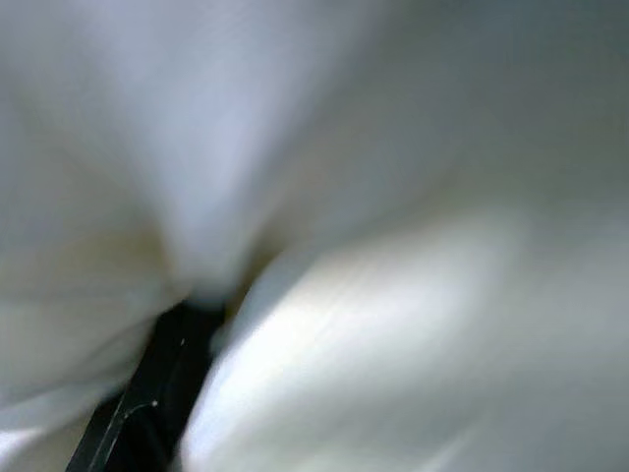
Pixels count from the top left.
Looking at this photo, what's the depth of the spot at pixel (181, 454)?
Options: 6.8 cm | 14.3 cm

6.8 cm

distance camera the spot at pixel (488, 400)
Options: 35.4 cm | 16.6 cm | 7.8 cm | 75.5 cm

7.8 cm

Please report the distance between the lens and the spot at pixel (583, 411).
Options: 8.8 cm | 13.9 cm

8.8 cm

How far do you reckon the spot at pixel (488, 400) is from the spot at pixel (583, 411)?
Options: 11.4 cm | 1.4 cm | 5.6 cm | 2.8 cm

2.8 cm

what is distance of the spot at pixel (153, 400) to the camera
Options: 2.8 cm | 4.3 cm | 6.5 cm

6.5 cm

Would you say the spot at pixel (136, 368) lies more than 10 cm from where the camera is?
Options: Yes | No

No

